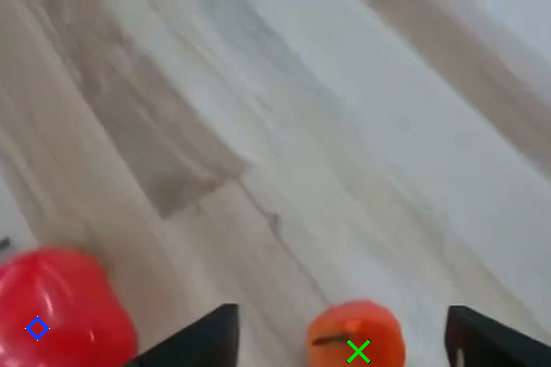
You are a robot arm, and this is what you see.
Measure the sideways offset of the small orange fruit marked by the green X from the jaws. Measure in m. Estimate: 0.006m right.
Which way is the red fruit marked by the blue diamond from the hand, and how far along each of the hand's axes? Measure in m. Move the gripper 0.091m left, 0.014m down and 0.020m forward.
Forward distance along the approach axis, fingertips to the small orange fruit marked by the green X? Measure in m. 0.019m forward.
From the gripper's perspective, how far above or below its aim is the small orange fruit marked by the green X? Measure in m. Target offset 0.021m down.
